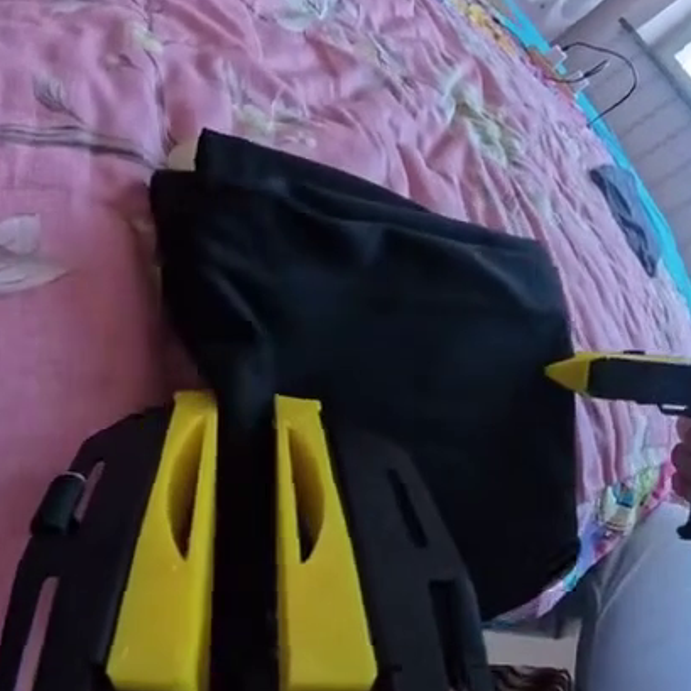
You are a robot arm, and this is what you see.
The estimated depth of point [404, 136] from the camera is 505 millimeters.
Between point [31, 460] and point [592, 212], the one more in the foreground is point [31, 460].
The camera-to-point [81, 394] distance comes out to 193 millimeters.
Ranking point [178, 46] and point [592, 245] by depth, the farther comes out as point [592, 245].
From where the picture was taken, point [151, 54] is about 303 millimeters away.
